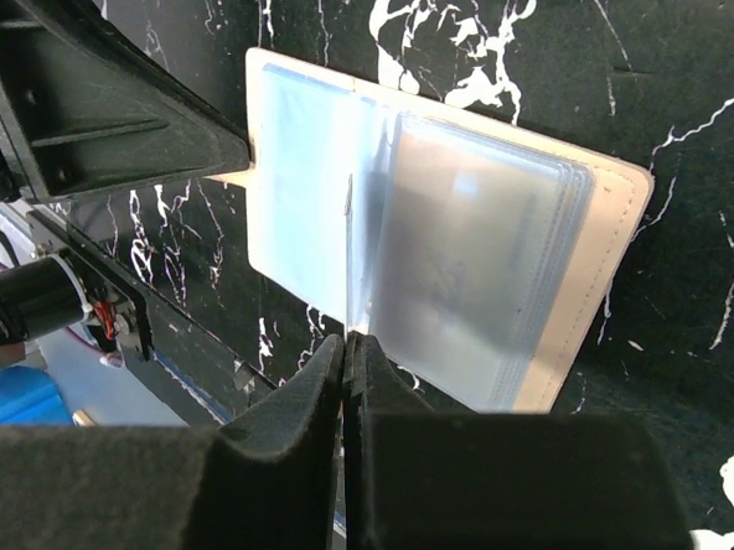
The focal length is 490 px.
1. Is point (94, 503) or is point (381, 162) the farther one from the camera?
Probably point (381, 162).
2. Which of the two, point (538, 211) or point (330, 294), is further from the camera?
Point (330, 294) is the more distant one.
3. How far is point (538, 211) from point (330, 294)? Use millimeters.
I'd say 105 millimeters.
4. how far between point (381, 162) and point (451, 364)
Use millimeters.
That's roughly 79 millimeters.
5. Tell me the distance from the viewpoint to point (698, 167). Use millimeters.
Looks like 117 millimeters.
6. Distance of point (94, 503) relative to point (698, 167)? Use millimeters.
roughly 137 millimeters
